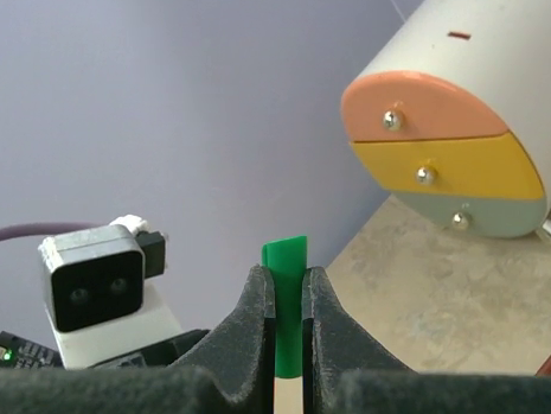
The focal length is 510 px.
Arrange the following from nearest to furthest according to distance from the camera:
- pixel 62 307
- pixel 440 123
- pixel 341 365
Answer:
1. pixel 341 365
2. pixel 62 307
3. pixel 440 123

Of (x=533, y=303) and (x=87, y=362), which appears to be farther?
(x=533, y=303)

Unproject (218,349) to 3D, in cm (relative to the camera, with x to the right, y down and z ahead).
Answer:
(-1.0, 2.4, 8.6)

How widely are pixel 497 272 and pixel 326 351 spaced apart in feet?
1.753

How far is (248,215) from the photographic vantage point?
2.505 ft

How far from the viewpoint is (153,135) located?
689mm

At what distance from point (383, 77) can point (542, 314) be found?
27.8 centimetres

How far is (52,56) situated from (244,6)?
0.841 ft

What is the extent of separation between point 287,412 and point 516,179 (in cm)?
41.7

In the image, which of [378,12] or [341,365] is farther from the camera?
[378,12]

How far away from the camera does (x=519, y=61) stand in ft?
1.462

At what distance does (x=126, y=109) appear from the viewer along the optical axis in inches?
26.37

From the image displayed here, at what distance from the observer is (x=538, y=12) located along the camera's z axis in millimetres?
465

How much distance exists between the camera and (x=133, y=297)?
0.247 meters

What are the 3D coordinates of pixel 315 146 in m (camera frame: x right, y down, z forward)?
(0.062, -0.092, 0.788)

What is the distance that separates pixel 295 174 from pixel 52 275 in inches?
22.89

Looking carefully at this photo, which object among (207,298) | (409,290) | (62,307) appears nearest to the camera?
(62,307)

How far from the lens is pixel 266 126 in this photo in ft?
2.459

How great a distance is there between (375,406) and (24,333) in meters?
0.730

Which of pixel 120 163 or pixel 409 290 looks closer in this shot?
pixel 409 290

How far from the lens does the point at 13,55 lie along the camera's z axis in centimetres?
61.0

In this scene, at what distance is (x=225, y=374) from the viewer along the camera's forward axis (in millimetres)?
75

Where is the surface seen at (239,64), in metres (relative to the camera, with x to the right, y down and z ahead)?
(-0.049, -0.196, 0.718)
